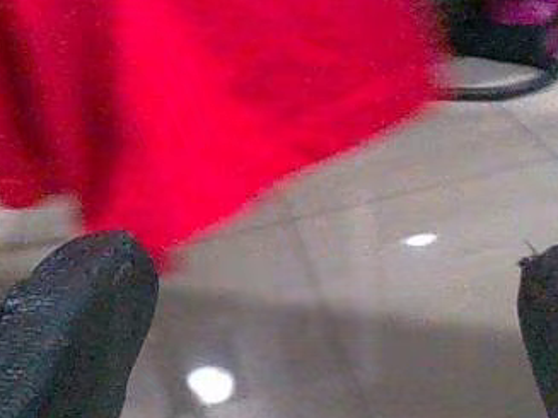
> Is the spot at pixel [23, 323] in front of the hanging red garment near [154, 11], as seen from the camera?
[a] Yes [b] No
a
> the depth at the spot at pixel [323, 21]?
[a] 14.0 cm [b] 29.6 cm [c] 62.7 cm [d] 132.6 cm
b
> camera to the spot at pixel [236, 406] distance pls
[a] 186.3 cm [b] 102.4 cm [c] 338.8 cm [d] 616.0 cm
b
